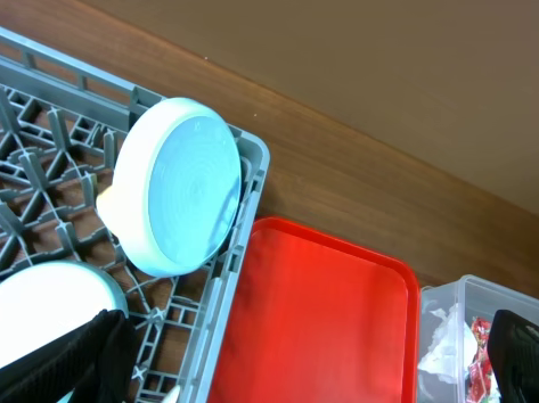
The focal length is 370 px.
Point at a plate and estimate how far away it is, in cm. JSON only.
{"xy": [181, 188], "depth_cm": 35.3}
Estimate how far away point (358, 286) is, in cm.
54.9
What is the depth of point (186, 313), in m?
0.425
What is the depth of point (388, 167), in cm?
66.1
